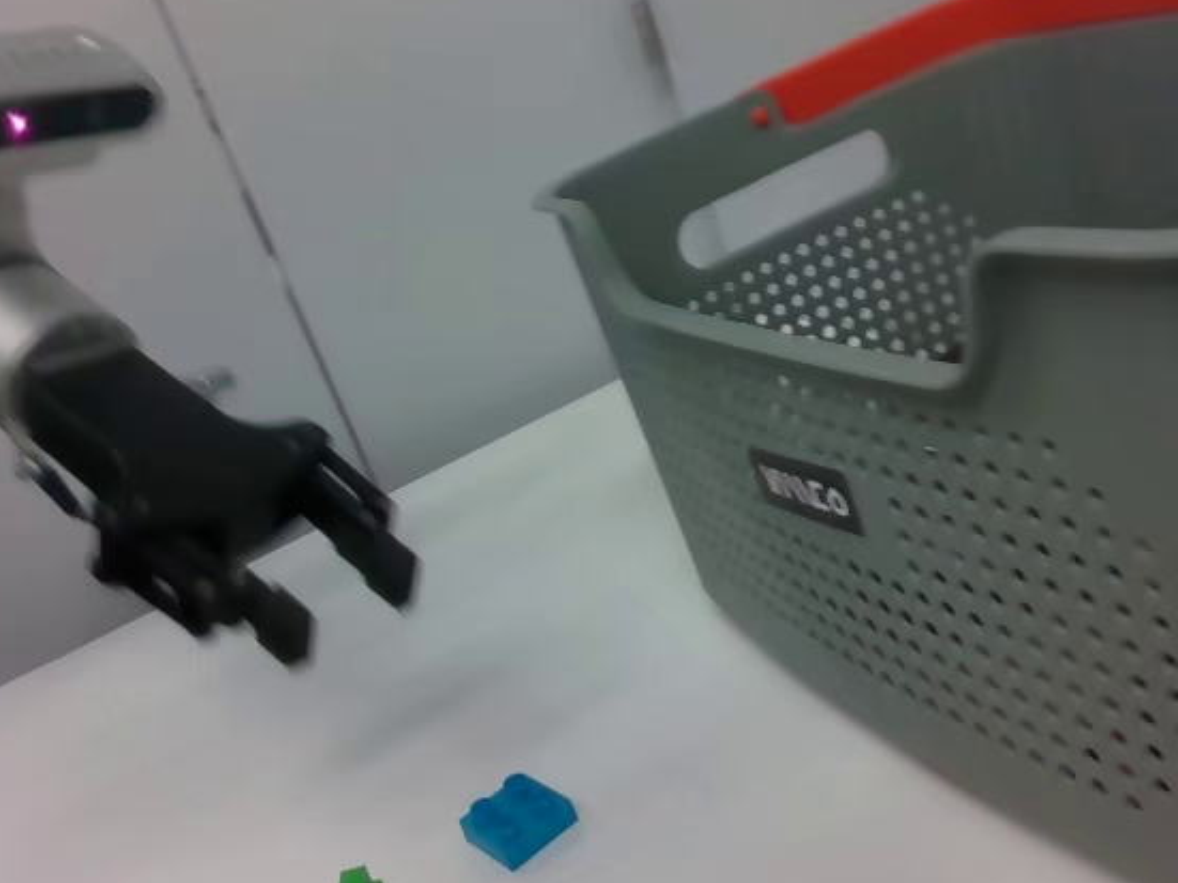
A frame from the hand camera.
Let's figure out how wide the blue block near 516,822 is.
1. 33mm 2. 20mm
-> 1
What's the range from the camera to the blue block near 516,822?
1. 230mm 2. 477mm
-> 2
